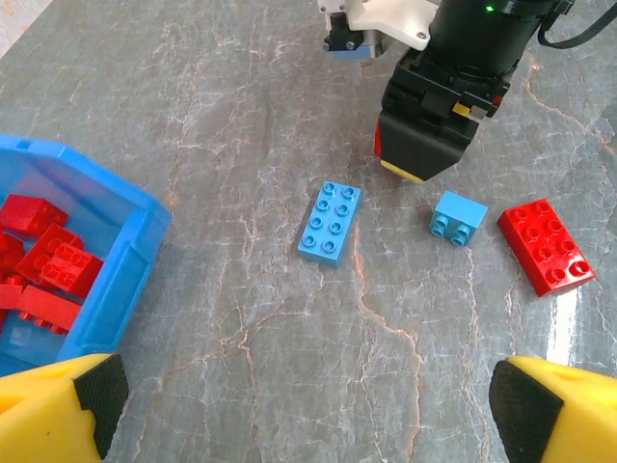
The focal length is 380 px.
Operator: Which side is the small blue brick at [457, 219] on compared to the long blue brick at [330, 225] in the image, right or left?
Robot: right
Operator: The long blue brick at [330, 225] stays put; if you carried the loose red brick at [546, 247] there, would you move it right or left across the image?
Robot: left
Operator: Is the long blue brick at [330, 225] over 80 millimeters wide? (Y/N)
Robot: N
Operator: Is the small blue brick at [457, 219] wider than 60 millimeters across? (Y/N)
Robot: N
